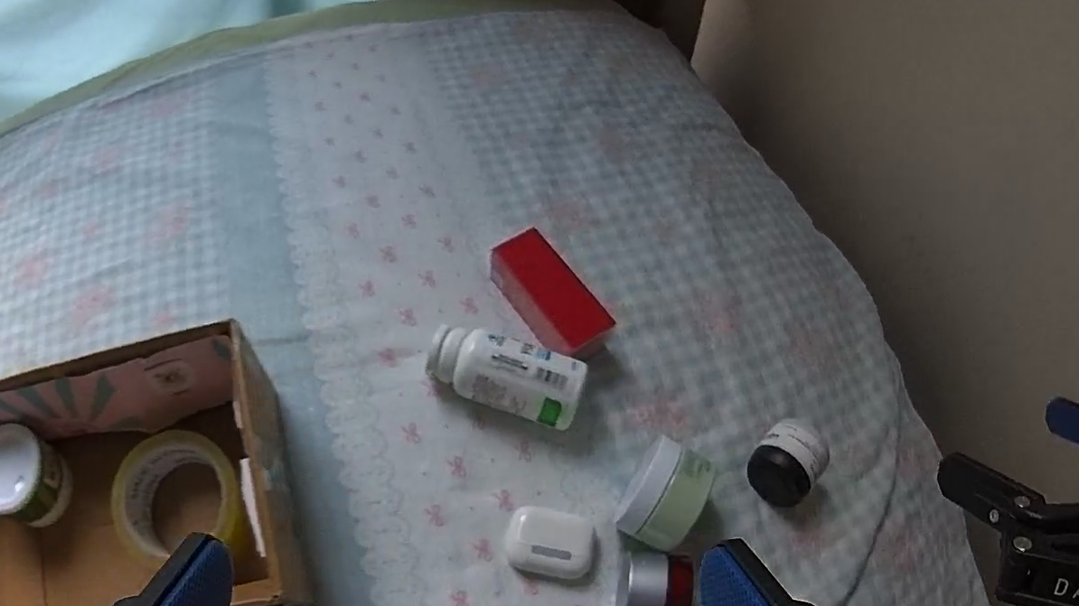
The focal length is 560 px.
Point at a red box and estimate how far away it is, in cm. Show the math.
Position in the image: (536, 280)
Edges: (502, 242), (595, 352)
Span in the image = sqrt((595 - 502)^2 + (352 - 242)^2) = 144 px
True span ≈ 10.6 cm
Distance from the camera = focal length * true span / span in the image = 560 * 10.6 / 144 = 41.2 cm
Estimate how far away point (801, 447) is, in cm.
33.3
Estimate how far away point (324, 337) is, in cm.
40.5
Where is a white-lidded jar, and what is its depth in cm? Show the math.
Position in the image: (505, 374)
Edges: (430, 347), (579, 397)
Span in the image = sqrt((579 - 430)^2 + (397 - 347)^2) = 157 px
True span ≈ 10.3 cm
Distance from the camera = focal length * true span / span in the image = 560 * 10.3 / 157 = 36.7 cm
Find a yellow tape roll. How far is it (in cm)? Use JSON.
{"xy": [169, 452], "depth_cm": 33.1}
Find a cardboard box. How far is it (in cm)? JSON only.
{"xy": [49, 590], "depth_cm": 30.8}
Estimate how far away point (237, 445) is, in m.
0.363
